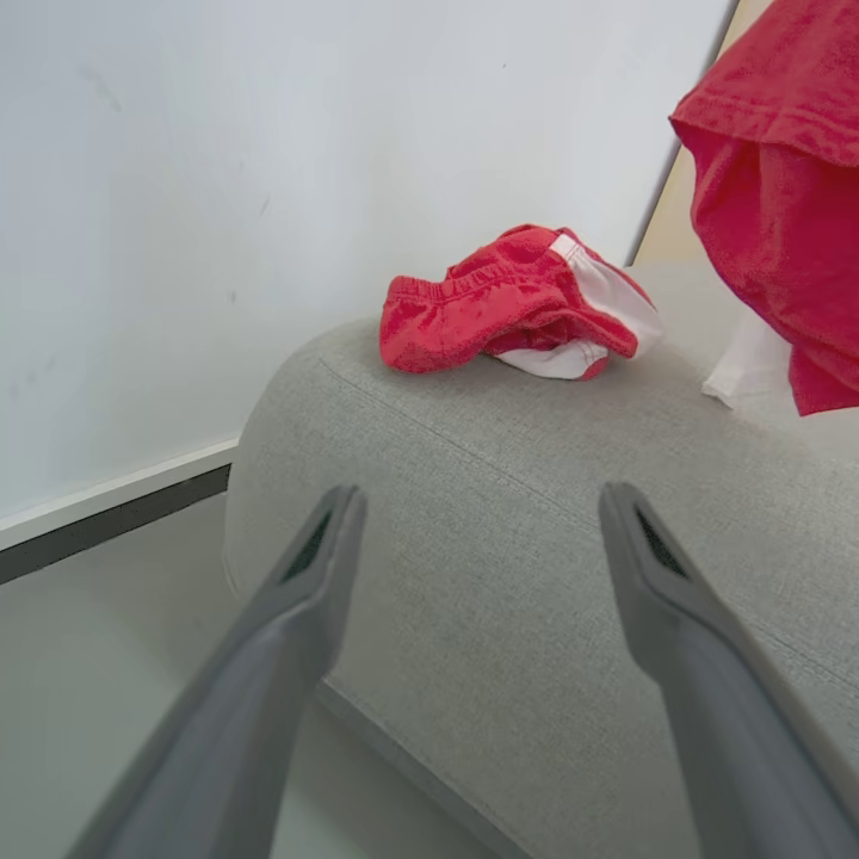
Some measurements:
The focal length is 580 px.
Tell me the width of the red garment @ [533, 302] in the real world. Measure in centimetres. 10.2 cm
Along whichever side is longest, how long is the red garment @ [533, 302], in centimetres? 18.5 cm
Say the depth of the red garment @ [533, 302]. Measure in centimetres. 35.4 cm
